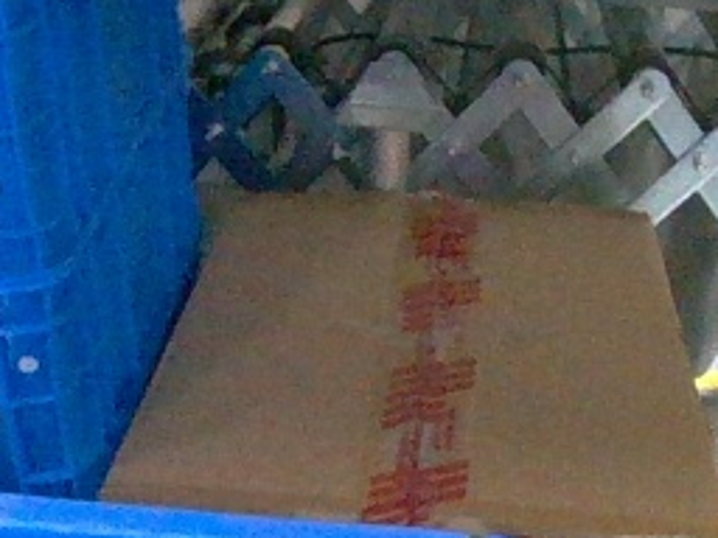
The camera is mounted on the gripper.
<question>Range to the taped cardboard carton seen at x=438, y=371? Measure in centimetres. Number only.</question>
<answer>78.9</answer>
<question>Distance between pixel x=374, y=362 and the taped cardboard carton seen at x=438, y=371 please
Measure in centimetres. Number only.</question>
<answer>4.6</answer>
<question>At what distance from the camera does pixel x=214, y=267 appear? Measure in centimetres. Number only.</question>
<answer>91.5</answer>
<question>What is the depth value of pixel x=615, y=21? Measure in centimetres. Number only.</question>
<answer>116.2</answer>
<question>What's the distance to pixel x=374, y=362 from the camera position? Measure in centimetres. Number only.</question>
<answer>79.8</answer>
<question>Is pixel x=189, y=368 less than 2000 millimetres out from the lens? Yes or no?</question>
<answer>yes</answer>
